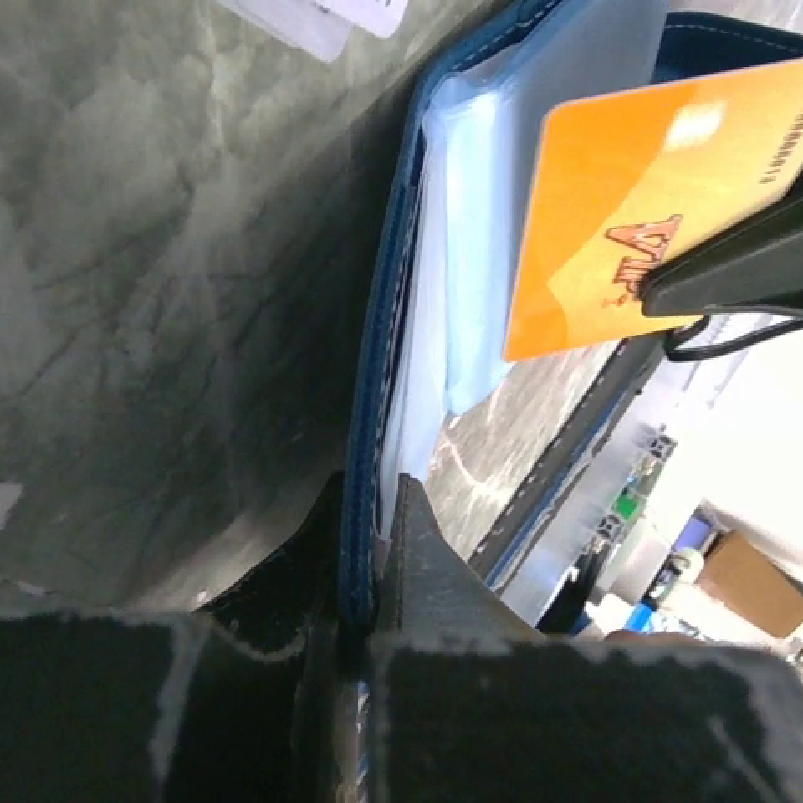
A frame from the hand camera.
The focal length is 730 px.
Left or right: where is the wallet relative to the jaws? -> right
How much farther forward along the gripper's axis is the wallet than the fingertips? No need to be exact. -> 10 centimetres
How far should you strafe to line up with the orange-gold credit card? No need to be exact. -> 5 centimetres right
